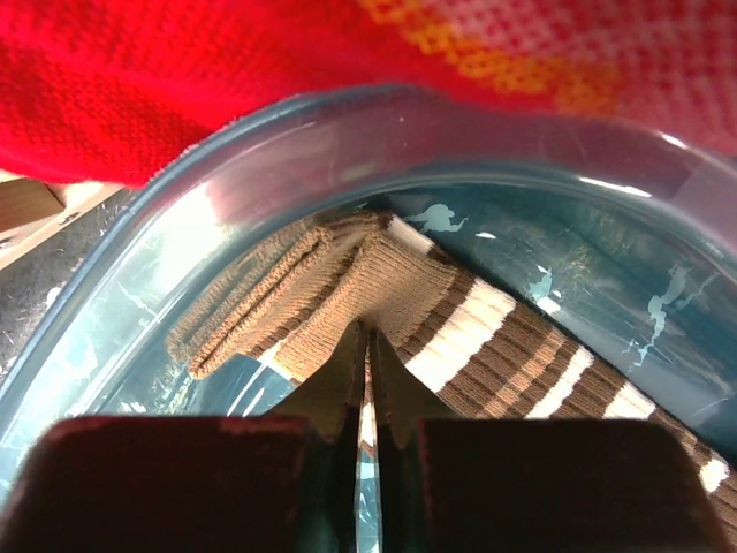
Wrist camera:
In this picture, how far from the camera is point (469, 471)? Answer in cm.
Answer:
4 centimeters.
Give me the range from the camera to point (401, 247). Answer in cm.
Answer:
13 centimeters.
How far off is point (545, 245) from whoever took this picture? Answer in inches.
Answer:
5 inches.
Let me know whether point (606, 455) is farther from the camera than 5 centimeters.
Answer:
No.
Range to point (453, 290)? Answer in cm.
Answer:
14 centimeters.
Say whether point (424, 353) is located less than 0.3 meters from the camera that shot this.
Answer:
Yes.
